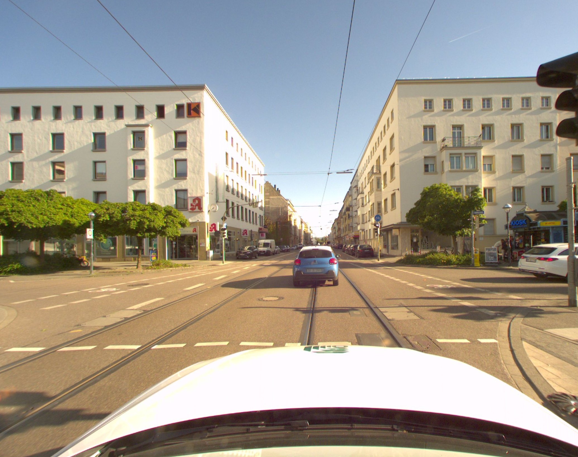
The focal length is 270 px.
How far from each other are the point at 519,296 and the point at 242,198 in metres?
38.0

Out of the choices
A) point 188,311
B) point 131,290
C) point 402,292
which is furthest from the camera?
point 131,290

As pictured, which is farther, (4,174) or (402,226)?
(4,174)

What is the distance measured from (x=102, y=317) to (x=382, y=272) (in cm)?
1195

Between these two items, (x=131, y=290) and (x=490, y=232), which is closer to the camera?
(x=131, y=290)

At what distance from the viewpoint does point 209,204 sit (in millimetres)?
30310

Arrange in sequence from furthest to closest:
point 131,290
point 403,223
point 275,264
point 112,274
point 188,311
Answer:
point 403,223, point 275,264, point 112,274, point 131,290, point 188,311

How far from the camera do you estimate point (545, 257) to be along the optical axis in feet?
29.8

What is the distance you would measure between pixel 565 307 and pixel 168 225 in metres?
21.8

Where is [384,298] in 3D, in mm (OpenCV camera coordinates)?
(2673, 1917, 7173)

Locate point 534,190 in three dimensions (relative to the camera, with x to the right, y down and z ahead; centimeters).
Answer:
(2493, -385, 2485)

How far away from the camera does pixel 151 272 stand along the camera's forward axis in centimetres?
1879

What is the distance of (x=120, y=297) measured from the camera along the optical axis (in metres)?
9.44

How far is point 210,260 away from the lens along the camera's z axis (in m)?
29.0

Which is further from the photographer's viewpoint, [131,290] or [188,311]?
[131,290]

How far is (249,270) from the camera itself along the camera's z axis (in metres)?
17.5

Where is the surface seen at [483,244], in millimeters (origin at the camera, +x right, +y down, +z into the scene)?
(19841, 1570, 25214)

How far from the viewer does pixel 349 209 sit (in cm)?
7711

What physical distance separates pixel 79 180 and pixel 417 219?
33396mm

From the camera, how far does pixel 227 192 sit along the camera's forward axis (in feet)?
118

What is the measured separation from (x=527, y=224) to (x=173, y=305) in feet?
71.5

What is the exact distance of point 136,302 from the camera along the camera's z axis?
822cm

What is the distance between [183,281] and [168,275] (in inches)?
176
